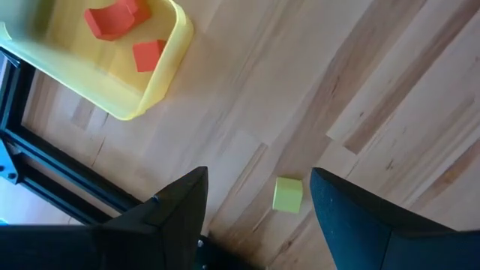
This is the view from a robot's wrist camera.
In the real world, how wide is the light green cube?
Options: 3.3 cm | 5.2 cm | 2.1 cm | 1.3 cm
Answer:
3.3 cm
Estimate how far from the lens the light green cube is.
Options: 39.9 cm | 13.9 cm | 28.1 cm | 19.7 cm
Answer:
28.1 cm
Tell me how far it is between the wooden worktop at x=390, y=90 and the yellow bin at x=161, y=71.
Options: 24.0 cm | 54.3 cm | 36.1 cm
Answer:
24.0 cm
